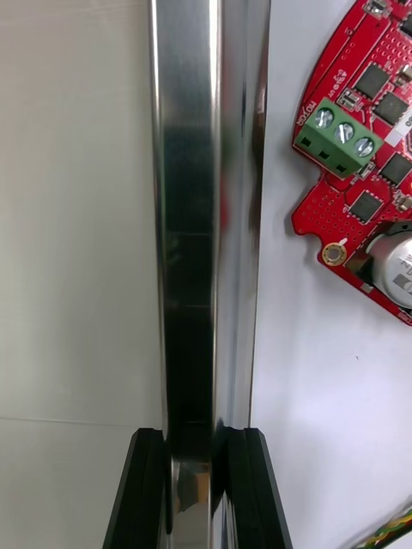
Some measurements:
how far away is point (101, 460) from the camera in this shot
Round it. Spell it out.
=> Thirteen centimetres
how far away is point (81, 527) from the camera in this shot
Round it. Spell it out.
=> Fifteen centimetres
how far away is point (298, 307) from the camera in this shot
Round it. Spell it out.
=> Ten centimetres
